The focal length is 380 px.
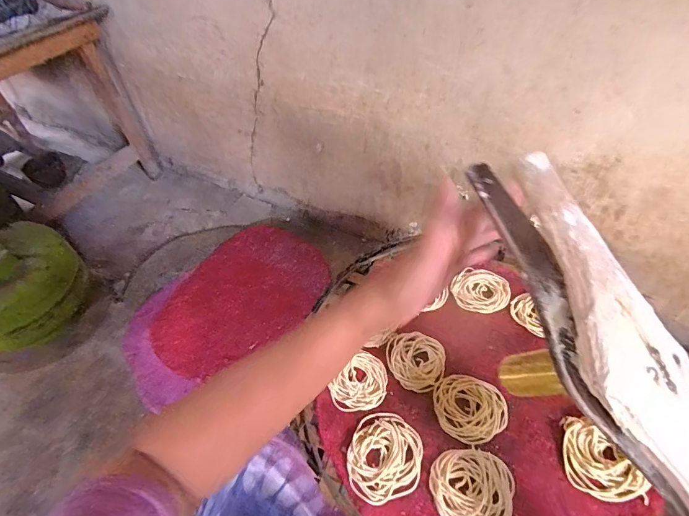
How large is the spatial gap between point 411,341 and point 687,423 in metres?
0.272

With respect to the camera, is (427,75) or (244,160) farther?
(244,160)

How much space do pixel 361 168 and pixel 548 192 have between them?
1.974ft

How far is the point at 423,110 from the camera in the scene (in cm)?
66.6

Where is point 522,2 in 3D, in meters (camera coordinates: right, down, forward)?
(0.230, -0.332, 0.497)

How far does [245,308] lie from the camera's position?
2.788 feet

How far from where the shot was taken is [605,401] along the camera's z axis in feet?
0.708

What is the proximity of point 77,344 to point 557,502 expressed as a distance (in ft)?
2.860

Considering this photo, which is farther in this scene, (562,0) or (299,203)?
(299,203)

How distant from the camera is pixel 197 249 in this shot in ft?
3.315

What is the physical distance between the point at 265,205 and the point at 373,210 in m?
0.317

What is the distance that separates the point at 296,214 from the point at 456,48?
57.0 cm

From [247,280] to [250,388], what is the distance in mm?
619

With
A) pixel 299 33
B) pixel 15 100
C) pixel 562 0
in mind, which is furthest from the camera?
pixel 15 100

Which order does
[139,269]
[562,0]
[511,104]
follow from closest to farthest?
[562,0]
[511,104]
[139,269]

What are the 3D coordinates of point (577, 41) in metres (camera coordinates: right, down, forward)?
(0.300, -0.279, 0.495)

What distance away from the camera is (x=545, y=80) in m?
0.543

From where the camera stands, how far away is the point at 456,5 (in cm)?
53.5

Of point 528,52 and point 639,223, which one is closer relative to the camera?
point 528,52

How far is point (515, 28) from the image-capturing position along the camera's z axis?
0.521 m

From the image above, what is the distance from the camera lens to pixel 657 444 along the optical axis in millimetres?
212

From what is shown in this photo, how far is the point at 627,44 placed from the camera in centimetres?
47.5

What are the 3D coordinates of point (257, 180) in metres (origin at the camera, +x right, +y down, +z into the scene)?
(-0.239, -0.212, 1.035)
